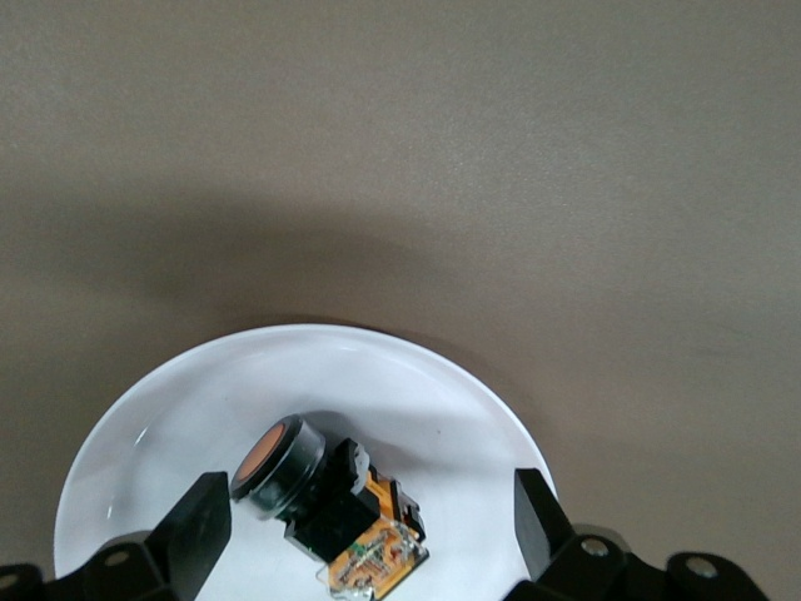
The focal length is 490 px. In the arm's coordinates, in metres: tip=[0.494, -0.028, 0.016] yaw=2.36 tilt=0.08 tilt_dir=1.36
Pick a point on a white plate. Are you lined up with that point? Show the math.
White plate: pixel (432, 426)
Where the gripper would land: (371, 453)
Gap right in the picture: about 0.023 m
Gap up in the picture: about 0.008 m
Picture right, in the arm's axes = (cos(yaw), sin(yaw)) = (cos(2.36), sin(2.36)) = (-0.710, 0.704)
Picture up, in the arm's axes = (-sin(yaw), cos(yaw)) = (-0.704, -0.710)
Move = gap right * picture right + gap up * picture up = 0.023 * (-0.710, 0.704) + 0.008 * (-0.704, -0.710) = (-0.022, 0.011) m
Target = tip + move = (0.494, -0.028) + (-0.022, 0.011) = (0.472, -0.017) m
Length of the move = sqrt((-0.022)^2 + 0.011^2) = 0.025 m
Lined up (within 0.02 m)? 0.025 >= 0.02, so no
